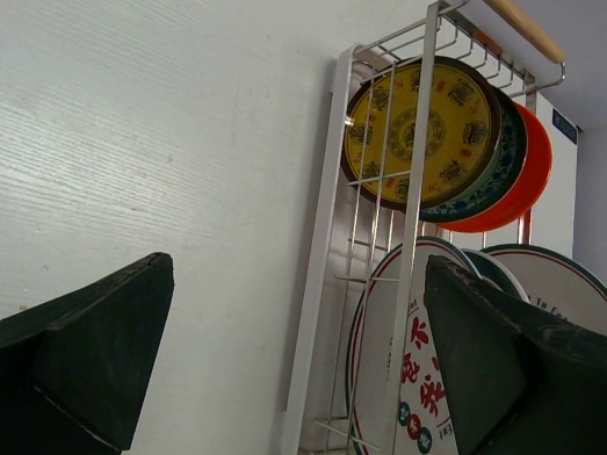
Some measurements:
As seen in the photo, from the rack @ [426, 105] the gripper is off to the left.
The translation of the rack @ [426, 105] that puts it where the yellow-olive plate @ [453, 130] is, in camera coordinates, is 3.7 cm right, 1.1 cm down and 5.0 cm forward.
